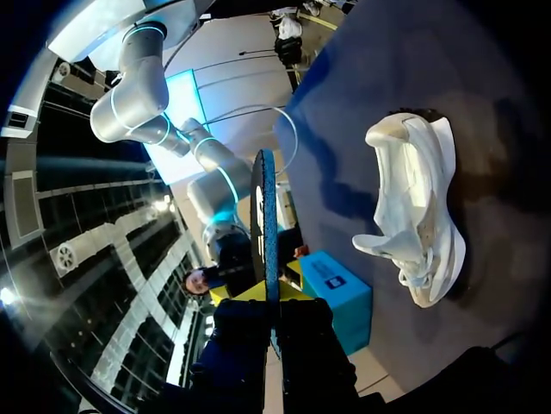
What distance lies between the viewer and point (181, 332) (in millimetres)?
4059

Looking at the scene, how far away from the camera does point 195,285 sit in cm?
106.4

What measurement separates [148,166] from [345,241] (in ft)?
19.930

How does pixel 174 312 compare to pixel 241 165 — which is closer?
pixel 241 165

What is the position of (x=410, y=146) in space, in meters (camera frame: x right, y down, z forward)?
(0.181, -0.086, 0.181)

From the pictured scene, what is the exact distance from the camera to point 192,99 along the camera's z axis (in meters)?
1.221

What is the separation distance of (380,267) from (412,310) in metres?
0.142

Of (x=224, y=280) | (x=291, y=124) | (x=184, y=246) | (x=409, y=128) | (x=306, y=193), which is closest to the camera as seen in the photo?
(x=409, y=128)

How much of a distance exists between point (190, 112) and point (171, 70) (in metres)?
1.083

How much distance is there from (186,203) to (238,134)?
107.0 cm

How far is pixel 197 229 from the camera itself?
2.277 meters

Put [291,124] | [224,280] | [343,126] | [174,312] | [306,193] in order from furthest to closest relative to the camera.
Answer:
[174,312]
[306,193]
[291,124]
[343,126]
[224,280]

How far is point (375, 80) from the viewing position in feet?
0.722

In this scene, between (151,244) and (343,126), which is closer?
(343,126)

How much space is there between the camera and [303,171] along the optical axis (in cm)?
74.8

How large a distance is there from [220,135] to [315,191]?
1699mm

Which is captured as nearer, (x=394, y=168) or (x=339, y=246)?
(x=394, y=168)

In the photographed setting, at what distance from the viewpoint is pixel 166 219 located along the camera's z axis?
533.2cm

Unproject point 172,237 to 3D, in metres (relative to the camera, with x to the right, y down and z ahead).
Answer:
(-3.430, 0.890, 5.439)

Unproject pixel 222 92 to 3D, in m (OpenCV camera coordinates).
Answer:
(-0.613, -1.405, 1.772)

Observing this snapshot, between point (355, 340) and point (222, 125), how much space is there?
222.9 centimetres

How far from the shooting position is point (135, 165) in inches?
163.63

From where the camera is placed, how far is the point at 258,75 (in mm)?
1792
